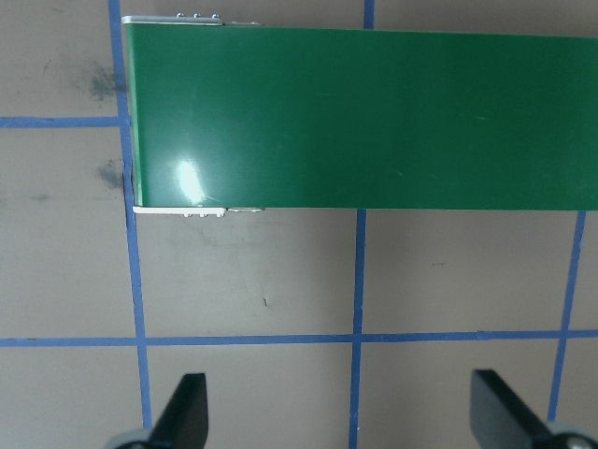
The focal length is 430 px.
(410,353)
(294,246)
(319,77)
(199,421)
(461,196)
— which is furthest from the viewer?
(410,353)

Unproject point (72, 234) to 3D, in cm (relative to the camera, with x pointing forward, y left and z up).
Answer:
(45.0, 24.2, -1.3)

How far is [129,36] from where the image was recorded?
34.8 cm

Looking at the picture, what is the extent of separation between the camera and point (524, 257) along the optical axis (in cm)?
47.6

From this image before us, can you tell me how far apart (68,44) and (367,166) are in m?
0.31

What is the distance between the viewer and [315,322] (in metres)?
0.48

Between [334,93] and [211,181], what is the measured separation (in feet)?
0.42

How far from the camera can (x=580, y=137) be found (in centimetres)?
38.1

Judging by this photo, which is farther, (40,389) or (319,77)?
(40,389)

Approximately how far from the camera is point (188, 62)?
354mm

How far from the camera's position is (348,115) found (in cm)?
36.8

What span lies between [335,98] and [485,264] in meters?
0.25

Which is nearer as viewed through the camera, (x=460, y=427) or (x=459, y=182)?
(x=459, y=182)

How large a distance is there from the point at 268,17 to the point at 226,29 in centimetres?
8.1

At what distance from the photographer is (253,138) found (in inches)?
14.51

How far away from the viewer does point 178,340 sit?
48.0cm

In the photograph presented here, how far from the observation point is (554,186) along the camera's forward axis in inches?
15.23

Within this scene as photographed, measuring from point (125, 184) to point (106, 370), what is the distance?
0.699 ft

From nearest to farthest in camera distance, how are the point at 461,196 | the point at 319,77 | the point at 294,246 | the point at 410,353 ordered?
the point at 319,77, the point at 461,196, the point at 294,246, the point at 410,353

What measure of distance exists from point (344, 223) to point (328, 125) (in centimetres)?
12.5

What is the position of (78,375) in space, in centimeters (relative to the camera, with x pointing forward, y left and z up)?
(48.4, 25.4, -17.3)

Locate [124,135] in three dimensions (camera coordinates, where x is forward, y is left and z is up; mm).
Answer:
(432, 180, 87)

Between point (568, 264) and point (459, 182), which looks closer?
point (459, 182)
